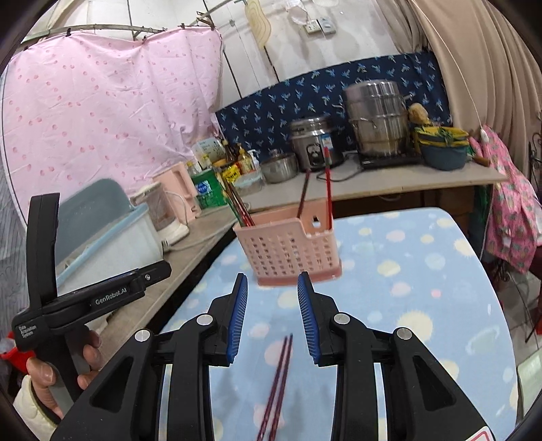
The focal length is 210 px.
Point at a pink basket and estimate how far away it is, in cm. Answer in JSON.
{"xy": [285, 245], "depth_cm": 38.3}
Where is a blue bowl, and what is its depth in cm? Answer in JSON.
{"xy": [441, 158], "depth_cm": 55.4}
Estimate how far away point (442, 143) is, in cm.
50.6
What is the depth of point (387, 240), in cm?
43.4
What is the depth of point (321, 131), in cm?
87.1
